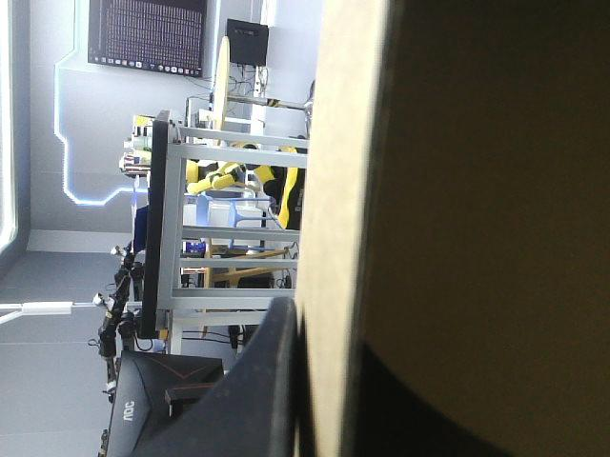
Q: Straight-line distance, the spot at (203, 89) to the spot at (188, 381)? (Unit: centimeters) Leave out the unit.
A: 527.0
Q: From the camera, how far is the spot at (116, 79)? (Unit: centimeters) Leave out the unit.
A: 612.7
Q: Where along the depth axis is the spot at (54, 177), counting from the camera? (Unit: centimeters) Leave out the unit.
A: 630.2
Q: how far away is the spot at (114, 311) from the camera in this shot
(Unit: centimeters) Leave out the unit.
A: 207.5
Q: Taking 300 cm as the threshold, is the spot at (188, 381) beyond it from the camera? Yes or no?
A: no
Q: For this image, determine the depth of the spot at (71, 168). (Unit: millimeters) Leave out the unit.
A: 6321
